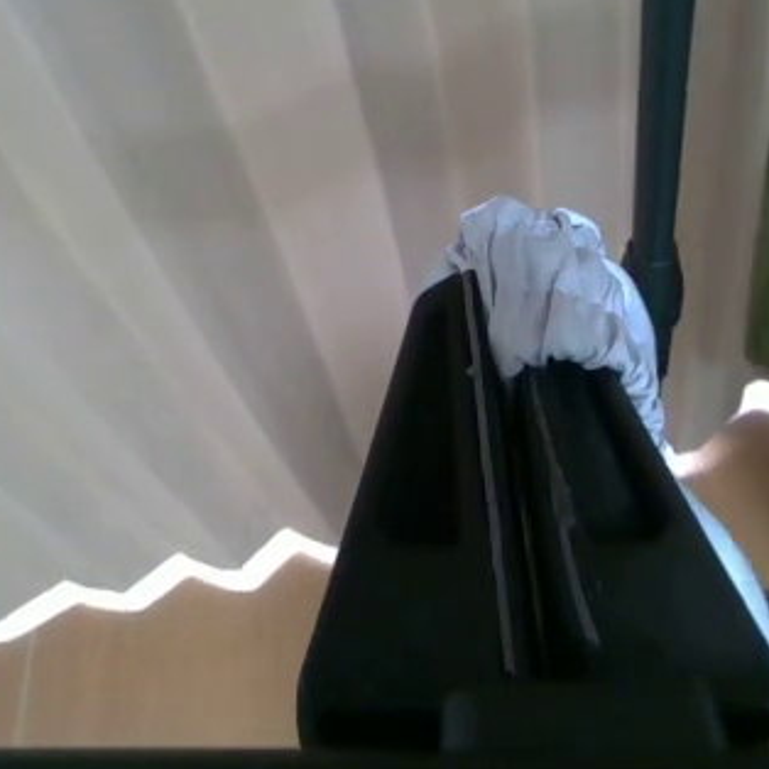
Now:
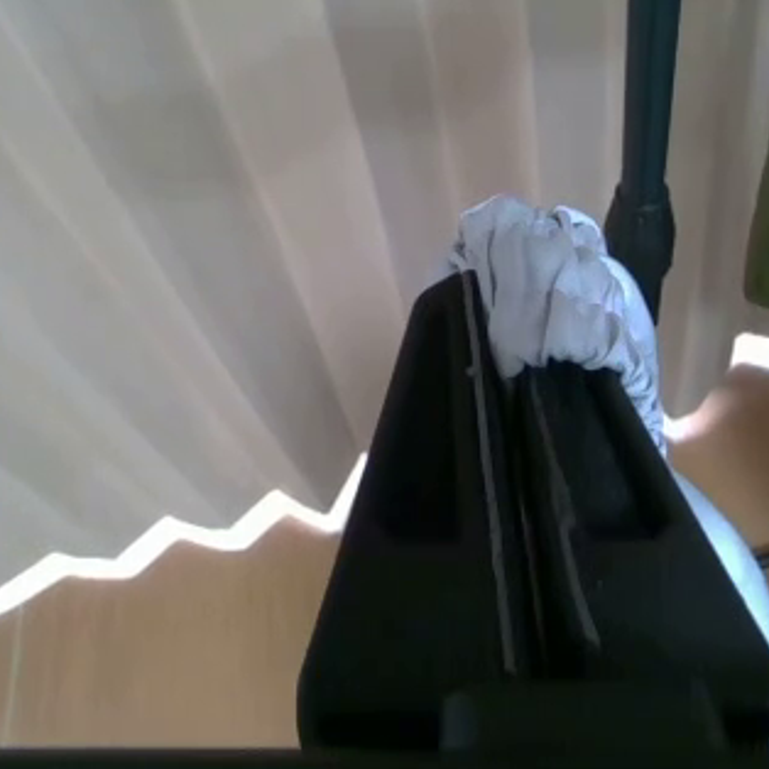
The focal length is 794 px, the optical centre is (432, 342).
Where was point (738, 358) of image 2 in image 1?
[747, 406]
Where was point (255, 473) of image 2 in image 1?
[268, 510]
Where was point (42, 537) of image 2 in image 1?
[51, 566]
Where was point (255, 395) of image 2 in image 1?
[268, 429]
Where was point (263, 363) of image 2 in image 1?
[276, 397]
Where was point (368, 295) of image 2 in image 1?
[380, 331]
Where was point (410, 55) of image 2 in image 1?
[424, 100]
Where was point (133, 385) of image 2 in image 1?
[148, 417]
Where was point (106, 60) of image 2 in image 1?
[131, 103]
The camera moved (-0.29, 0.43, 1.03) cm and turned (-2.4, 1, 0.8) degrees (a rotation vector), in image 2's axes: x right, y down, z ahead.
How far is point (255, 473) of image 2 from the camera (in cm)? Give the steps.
Match in image 1: (268, 510)
Lens distortion: small
With the camera's turn undone = (268, 510) rotated by (2.4, -1, -0.8) degrees = (257, 478)
Parallax in y = 478 - 473 = 5 px, too small to triangulate
Depth by eye ~ 101.3 cm
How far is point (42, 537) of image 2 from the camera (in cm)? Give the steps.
Match in image 1: (51, 566)
Lens distortion: small
With the camera's turn undone = (51, 566) rotated by (2.4, -1, -0.8) degrees = (41, 538)
Parallax in x = 41 - 42 = -1 px, too small to triangulate
Depth by eye ~ 102.9 cm
